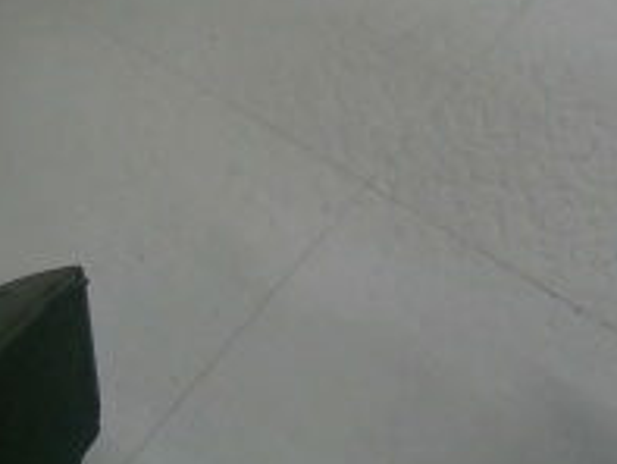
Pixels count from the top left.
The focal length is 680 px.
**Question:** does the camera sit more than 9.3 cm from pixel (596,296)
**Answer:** yes

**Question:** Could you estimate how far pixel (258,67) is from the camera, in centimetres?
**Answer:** 19.0 cm

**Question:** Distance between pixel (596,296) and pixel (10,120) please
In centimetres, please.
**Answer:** 16.3 cm

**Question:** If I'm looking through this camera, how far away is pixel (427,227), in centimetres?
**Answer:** 15.6 cm

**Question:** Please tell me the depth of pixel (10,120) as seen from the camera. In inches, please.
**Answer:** 7.8 in

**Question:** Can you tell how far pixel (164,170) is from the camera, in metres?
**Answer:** 0.179 m

